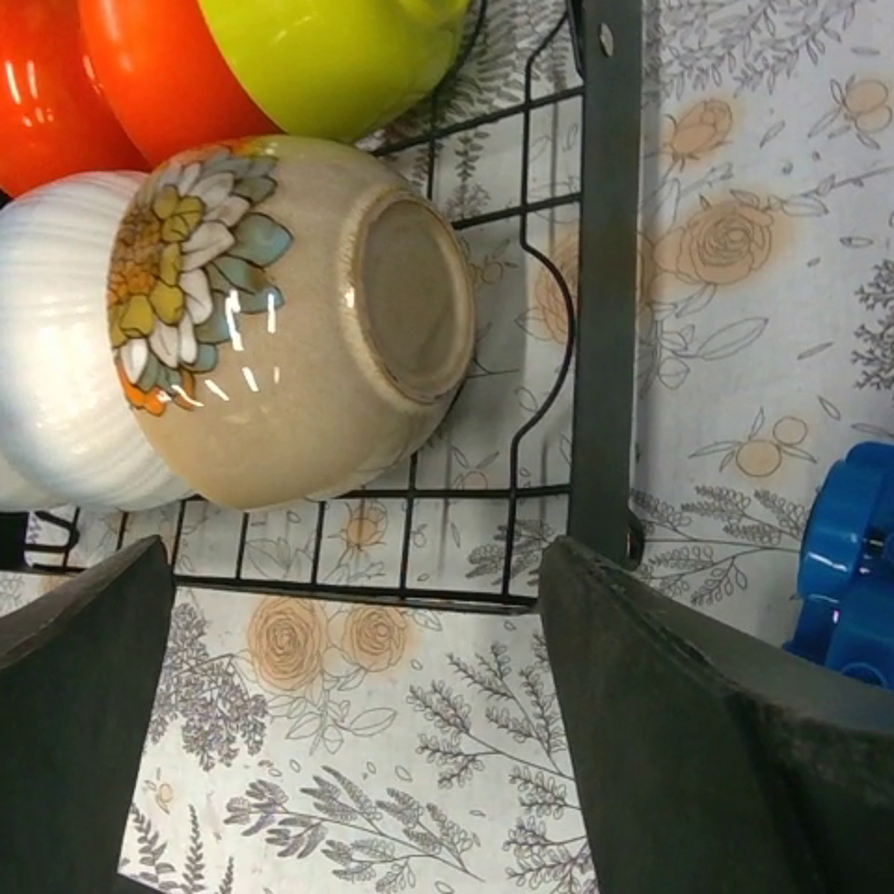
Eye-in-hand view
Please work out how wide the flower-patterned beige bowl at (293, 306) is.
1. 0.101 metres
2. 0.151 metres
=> 1
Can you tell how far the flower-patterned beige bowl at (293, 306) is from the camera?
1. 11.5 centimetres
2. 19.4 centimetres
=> 2
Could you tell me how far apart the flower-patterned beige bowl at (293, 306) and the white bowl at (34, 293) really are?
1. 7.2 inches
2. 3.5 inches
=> 2
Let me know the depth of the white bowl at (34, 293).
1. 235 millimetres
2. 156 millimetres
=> 1
